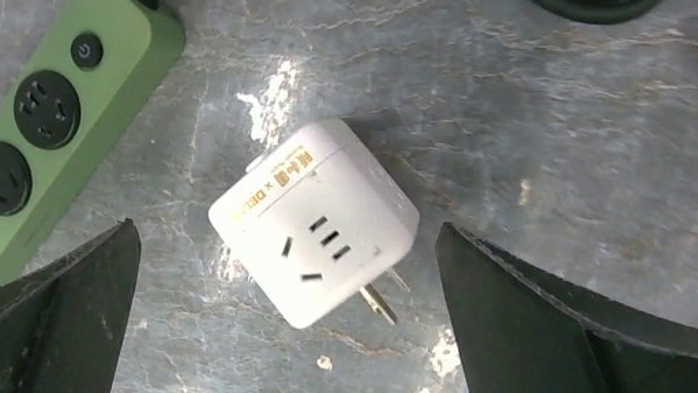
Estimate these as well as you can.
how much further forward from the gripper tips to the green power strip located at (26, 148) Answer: 9.0 cm.
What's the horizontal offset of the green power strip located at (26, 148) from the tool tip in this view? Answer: Left by 12.6 cm.
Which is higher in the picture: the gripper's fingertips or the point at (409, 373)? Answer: The gripper's fingertips.
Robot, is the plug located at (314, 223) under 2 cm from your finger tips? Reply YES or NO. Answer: NO.
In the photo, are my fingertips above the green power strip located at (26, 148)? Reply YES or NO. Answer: NO.
